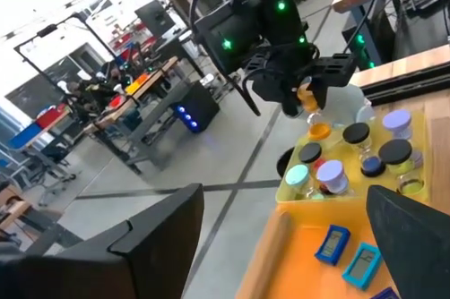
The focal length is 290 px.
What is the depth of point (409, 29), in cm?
248.8
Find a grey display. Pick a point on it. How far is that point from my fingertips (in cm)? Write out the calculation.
Where the fingertips would meet: pixel (291, 202), depth ≈ 11.0 cm
Grey display: pixel (367, 255), depth ≈ 42.1 cm
Forward = object depth − fingertip depth = 42.1 − 11.0 = 31.1 cm
Right of the fingertips ≈ 14.0 cm
Down from the fingertips ≈ 13.3 cm
Distance = √(forward² + right² + down²) = √(31.1² + 14.0² + 13.3²) = 36.6 cm
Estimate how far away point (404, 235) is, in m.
0.08
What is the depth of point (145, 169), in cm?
385.2
